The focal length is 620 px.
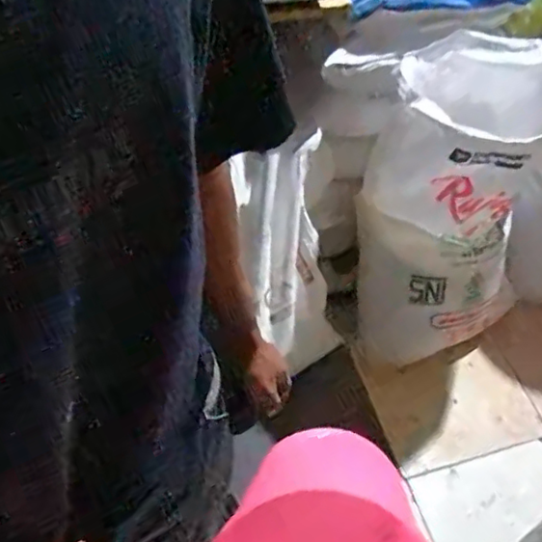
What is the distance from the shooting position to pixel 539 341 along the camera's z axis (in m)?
1.697

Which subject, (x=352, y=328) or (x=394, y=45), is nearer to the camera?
(x=394, y=45)

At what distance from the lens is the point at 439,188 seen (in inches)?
49.54

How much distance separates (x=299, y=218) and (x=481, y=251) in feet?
1.402

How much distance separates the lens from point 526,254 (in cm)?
169.8

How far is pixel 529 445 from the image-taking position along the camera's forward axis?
1543 millimetres

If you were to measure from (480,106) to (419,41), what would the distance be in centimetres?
23.1

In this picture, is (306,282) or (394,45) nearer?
(394,45)

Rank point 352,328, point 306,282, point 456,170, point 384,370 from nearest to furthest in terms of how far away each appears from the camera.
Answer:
point 456,170, point 306,282, point 352,328, point 384,370

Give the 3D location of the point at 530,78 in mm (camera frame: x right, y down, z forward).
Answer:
(629, -465, 1467)

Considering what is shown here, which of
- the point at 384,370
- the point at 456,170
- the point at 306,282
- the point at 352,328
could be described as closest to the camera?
the point at 456,170

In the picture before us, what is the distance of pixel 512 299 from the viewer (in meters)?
1.762

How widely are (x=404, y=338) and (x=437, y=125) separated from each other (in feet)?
2.022

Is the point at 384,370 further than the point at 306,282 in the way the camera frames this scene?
Yes

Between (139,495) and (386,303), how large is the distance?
1228mm

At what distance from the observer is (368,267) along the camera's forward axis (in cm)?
165.1

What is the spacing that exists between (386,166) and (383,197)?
0.073 m

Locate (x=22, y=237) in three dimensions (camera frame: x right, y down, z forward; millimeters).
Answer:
(-165, -22, 416)

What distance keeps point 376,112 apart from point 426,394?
0.817 meters

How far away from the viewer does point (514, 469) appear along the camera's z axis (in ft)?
5.037

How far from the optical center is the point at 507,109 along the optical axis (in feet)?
5.008

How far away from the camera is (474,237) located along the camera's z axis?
1.376m

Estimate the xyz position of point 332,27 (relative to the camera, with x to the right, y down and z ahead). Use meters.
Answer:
(0.127, -0.502, 1.263)
